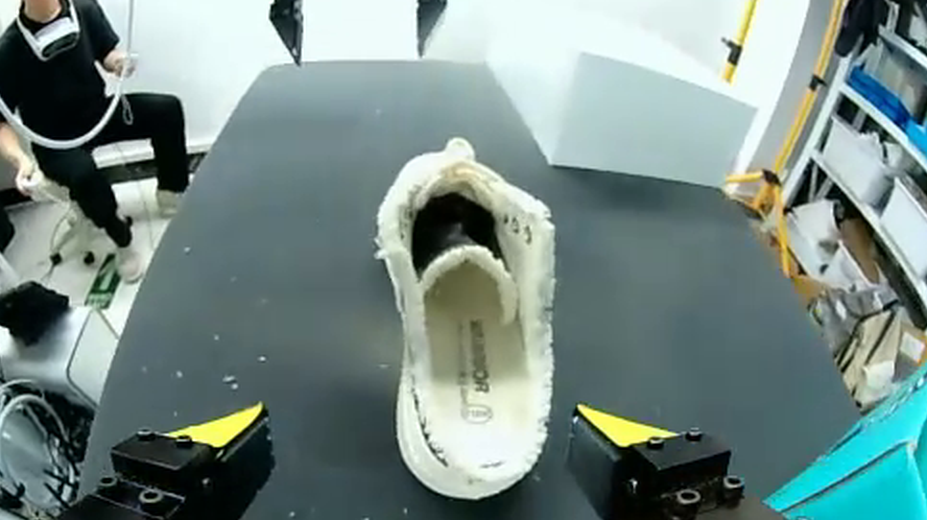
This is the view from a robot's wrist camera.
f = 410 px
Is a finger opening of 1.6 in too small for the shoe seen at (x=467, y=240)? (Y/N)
Y
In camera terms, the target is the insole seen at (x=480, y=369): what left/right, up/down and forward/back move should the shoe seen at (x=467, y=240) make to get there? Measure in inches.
0 in to the right, 3 in down and 0 in forward
